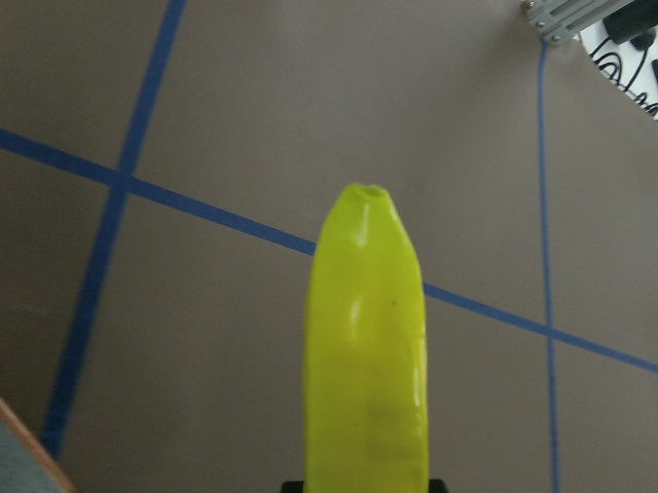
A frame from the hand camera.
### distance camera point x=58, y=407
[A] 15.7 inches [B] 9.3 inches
[B] 9.3 inches

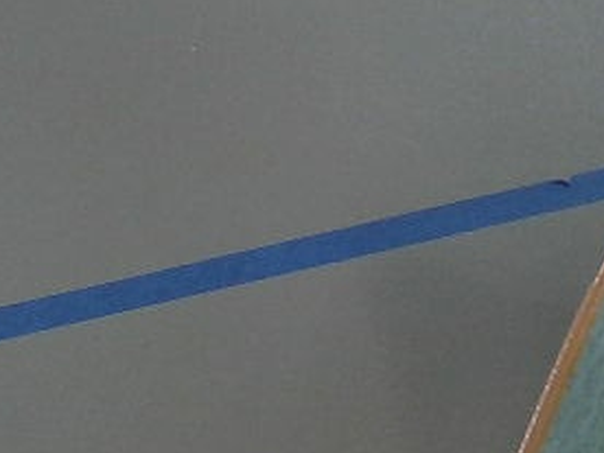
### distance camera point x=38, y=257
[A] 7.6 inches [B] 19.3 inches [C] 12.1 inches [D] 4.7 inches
[C] 12.1 inches

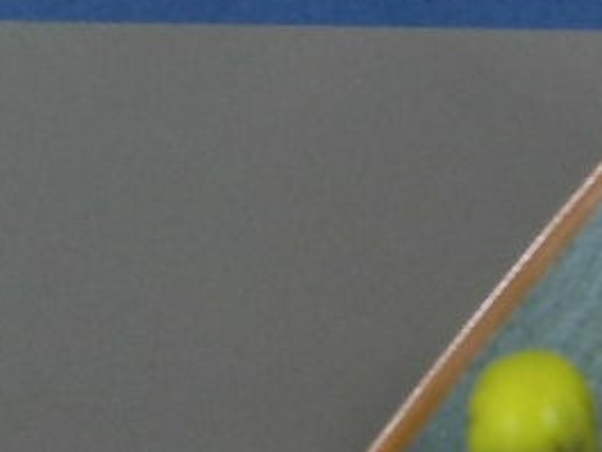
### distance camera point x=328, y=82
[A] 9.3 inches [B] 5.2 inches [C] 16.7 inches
[A] 9.3 inches

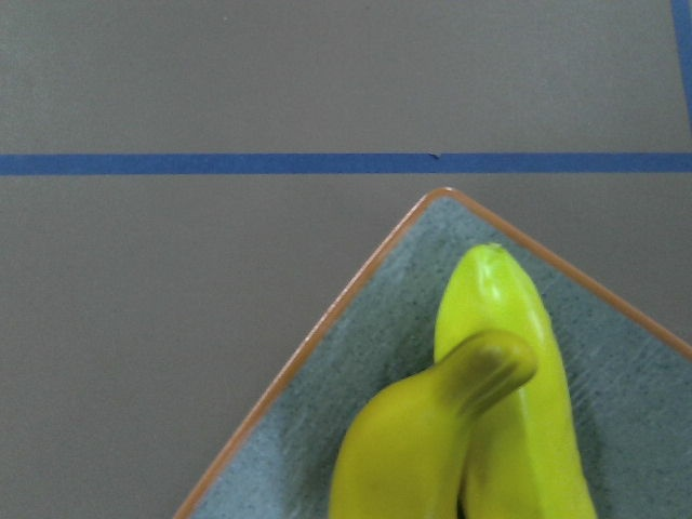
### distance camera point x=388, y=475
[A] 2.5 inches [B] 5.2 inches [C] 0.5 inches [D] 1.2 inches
[B] 5.2 inches

